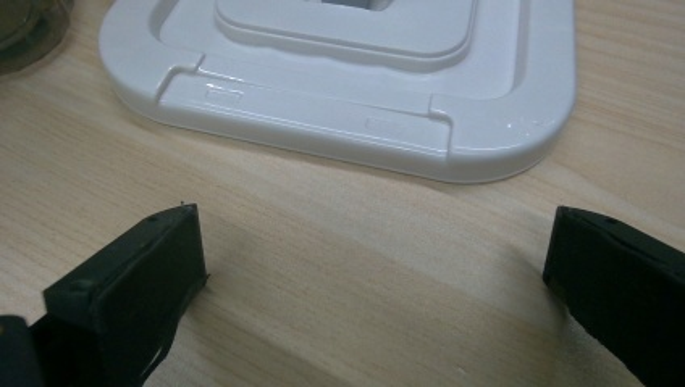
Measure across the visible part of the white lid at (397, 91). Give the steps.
Physical size ≈ 15.2 cm
Edges: (115, 91), (574, 91)
Apparent size = 574 − 115 = 459 px
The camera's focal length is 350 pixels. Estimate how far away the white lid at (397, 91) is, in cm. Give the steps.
Depth = focal length × physical size / apparent size = 350 × 15.2 / 459 = 11.6 cm
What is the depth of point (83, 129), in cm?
12.1
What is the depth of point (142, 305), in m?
0.062
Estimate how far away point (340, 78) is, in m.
0.123
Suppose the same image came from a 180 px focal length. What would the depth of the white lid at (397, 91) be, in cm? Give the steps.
Depth = focal length × physical size / apparent size = 180 × 15.2 / 459 = 6.0 cm
